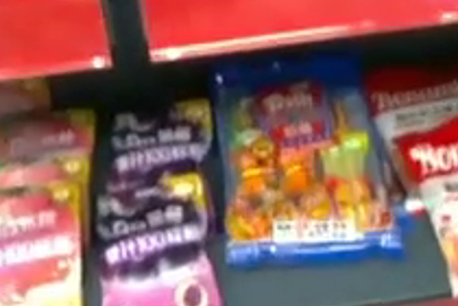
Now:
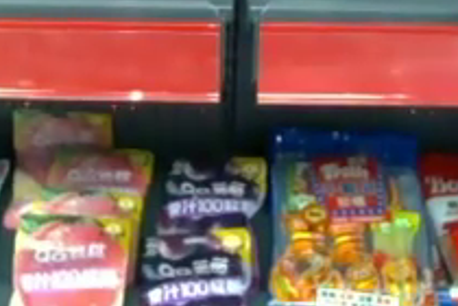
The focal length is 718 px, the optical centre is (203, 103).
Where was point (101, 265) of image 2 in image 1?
[53, 232]
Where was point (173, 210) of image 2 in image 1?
[121, 165]
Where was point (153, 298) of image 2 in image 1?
[111, 257]
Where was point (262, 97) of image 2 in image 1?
[156, 54]
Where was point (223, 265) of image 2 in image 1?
[177, 213]
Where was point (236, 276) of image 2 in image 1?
[192, 222]
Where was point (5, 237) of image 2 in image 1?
out of view
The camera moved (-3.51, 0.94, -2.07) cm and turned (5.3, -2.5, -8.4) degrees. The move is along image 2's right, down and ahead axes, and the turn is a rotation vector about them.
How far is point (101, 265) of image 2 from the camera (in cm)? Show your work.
Match in image 1: (53, 232)
Lens distortion: small
With the camera's turn undone = (53, 232) rotated by (-5.3, 2.5, 8.4) degrees = (60, 279)
Shift in x = 60 - 101 = -41 px
Pixels from centre = 60 - 203 = -143 px
Depth = (focal length * move right - pixels from centre * move ahead) / shift = (718 * (-3.51) - (-143) * (-2.07)) / (-41) = (-2520.18 - 296.01) / (-41) = -2816.19 / (-41) = 68.7 cm
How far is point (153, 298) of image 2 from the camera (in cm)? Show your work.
Match in image 1: (111, 257)
Lens distortion: small
With the camera's turn undone = (111, 257) rotated by (-5.3, 2.5, 8.4) degrees = (114, 314)
Shift in x = 114 - 153 = -39 px
Pixels from centre = 114 - 203 = -89 px
Depth = (focal length * move right - pixels from centre * move ahead) / shift = (718 * (-3.51) - (-89) * (-2.07)) / (-39) = (-2520.18 - 184.23) / (-39) = -2704.41 / (-39) = 69.3 cm
